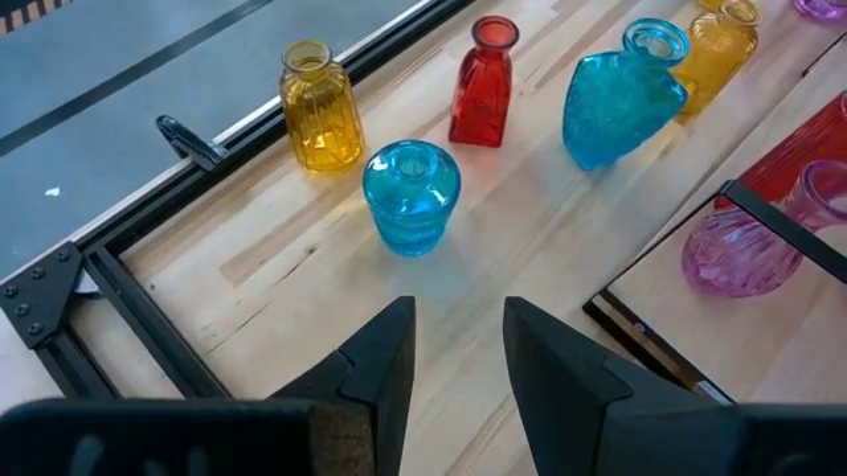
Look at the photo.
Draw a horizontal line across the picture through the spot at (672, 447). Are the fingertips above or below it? above
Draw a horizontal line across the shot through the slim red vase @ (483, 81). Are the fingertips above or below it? below
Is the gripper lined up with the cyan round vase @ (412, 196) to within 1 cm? no
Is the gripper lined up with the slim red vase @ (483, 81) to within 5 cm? no
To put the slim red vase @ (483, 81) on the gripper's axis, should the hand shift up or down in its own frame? up
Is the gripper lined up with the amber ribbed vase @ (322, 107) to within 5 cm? no
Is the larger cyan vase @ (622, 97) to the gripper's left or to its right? right
